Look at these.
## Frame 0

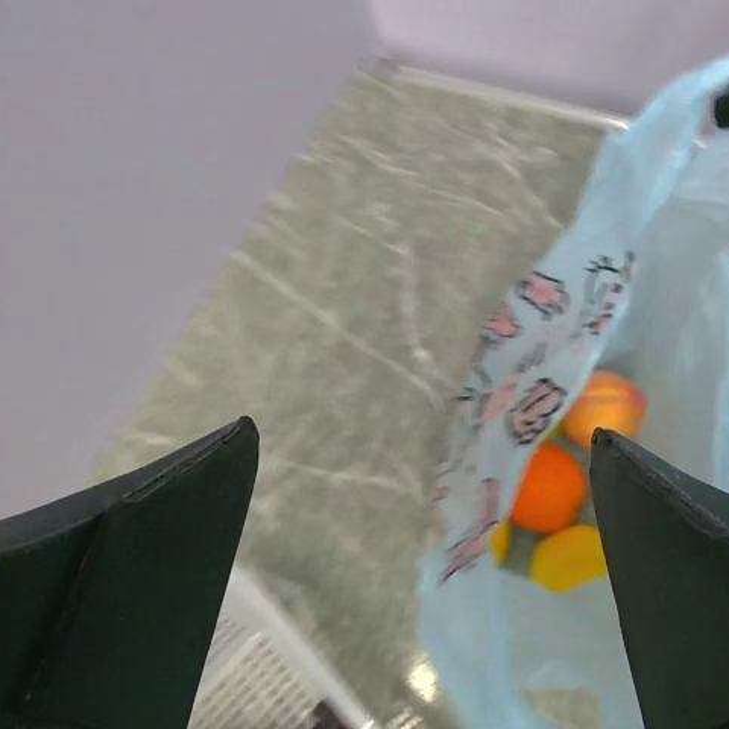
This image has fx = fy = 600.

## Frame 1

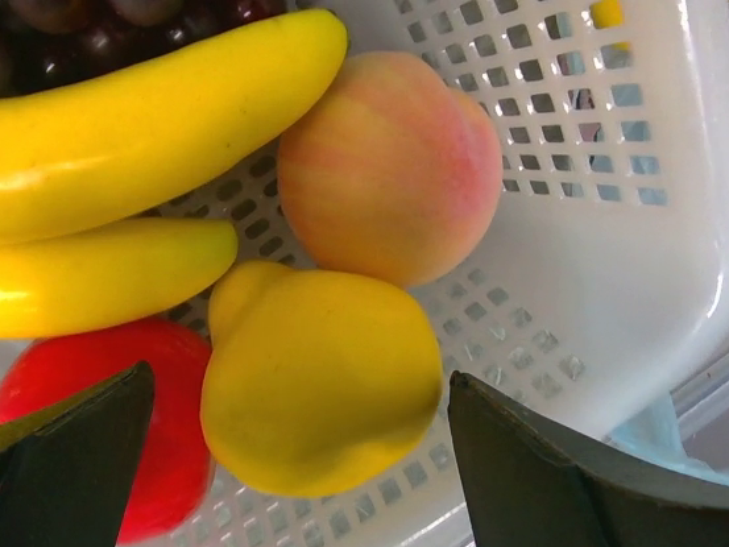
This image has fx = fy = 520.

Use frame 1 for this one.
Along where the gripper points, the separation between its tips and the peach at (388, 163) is 4.0 cm.
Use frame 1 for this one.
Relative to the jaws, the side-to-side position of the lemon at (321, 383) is 0.7 cm to the right.
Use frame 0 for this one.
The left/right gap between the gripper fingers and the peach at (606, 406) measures 14.6 cm to the right.
